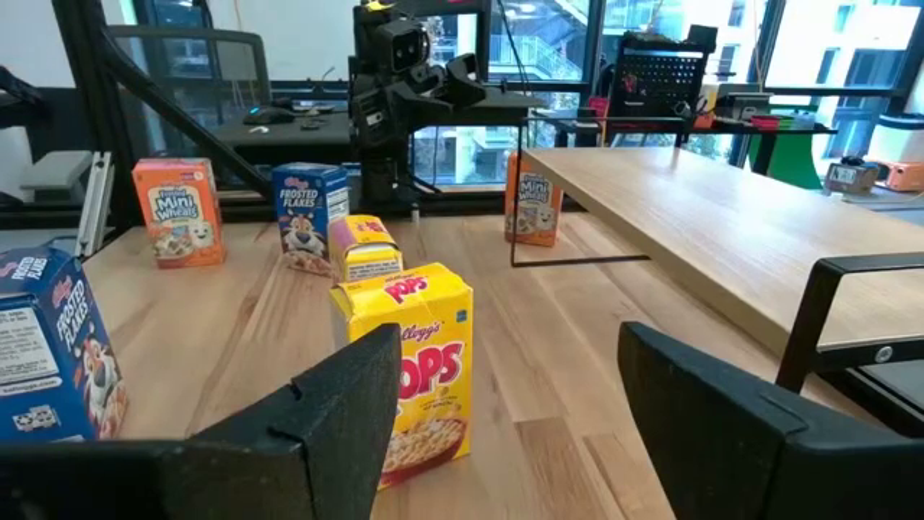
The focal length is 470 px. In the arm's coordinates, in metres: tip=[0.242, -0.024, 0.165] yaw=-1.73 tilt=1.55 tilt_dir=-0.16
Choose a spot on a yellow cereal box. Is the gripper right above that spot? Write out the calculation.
Yellow cereal box: pixel (419, 298)
Spot straight below the gripper: below the picture
Offset right in the picture ≈ -0.038 m
Offset up in the picture ≈ 0.133 m
Picture right, in the arm's axes = (cos(yaw), sin(yaw)) = (cos(-1.73), sin(-1.73)) = (-0.159, -0.987)
Picture up, in the arm's axes = (-sin(yaw), cos(yaw)) = (0.987, -0.159)
Move = offset right · picture right + offset up · picture up = -0.038 · (-0.159, -0.987) + 0.133 · (0.987, -0.159) = (0.137, 0.016) m
Target = tip + move = (0.242, -0.024) + (0.137, 0.016) = (0.379, -0.008) m
Length of the move = √(0.137² + 0.016²) = 0.138 m
Lined up (within 0.02 m)? 0.138 ≥ 0.02, so no
